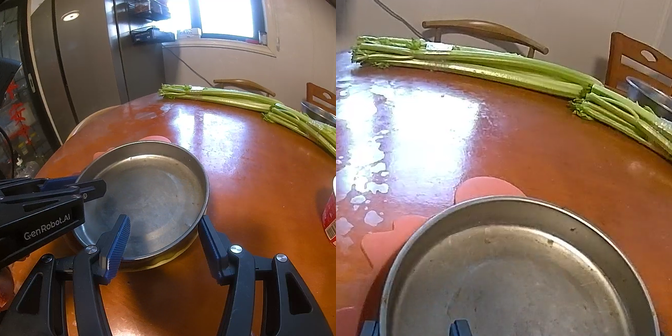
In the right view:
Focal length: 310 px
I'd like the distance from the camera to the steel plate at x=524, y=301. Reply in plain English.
In camera coordinates, the steel plate at x=524, y=301 has a depth of 5.7 inches.
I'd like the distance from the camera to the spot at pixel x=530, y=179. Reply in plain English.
In camera coordinates, the spot at pixel x=530, y=179 has a depth of 11.7 inches.
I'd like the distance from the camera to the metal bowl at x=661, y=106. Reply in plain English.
In camera coordinates, the metal bowl at x=661, y=106 has a depth of 20.8 inches.
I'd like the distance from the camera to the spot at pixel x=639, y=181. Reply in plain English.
In camera coordinates, the spot at pixel x=639, y=181 has a depth of 14.8 inches.
